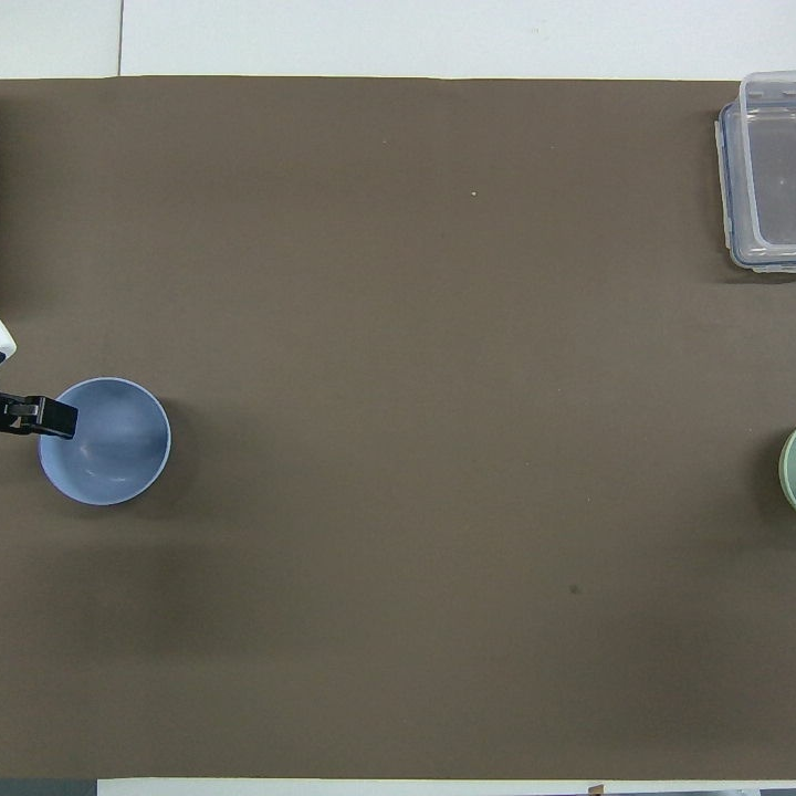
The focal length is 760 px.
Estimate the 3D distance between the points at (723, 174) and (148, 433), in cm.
71.8
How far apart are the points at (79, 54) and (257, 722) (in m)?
0.805
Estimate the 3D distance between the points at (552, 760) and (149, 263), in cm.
71.4
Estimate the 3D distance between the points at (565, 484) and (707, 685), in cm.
26.2
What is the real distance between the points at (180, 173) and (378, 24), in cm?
29.8
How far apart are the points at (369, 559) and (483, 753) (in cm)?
23.9
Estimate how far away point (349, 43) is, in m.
0.909
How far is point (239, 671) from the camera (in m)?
0.822
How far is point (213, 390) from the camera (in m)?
0.860
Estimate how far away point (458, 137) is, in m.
0.891
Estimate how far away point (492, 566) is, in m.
0.838
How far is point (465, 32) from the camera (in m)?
0.914
